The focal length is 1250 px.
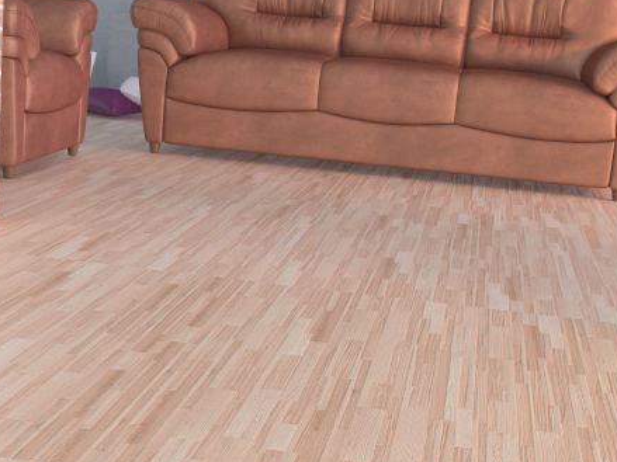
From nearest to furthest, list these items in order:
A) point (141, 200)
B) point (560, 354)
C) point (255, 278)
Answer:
point (560, 354) → point (255, 278) → point (141, 200)

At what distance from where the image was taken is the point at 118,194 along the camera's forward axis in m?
4.18

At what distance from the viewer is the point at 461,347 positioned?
264 cm

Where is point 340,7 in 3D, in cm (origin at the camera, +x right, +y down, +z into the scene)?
(15, -102, 572)

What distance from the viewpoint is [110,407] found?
2076 mm

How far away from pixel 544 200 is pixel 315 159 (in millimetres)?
1115

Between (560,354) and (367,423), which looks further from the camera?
(560,354)

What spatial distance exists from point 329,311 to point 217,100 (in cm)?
244

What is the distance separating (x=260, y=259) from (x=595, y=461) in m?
1.49

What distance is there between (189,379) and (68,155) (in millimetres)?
2899

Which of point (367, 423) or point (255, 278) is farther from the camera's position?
point (255, 278)

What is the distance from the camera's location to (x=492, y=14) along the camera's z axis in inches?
222

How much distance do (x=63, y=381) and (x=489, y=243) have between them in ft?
6.43

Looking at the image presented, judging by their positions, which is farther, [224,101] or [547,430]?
[224,101]

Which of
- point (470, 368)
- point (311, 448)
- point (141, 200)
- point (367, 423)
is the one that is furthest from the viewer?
point (141, 200)

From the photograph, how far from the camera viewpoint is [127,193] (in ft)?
13.9

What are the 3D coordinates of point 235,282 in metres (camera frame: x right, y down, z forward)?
(-0.18, 0.13, 3.05)

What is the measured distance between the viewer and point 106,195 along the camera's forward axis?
413 cm

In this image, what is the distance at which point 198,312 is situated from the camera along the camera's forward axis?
2.74m

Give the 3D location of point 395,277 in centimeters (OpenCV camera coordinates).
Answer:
(23, 12, 327)

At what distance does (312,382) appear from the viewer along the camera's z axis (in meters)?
2.31

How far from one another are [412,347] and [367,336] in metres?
0.11

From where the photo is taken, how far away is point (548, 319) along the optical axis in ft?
9.71
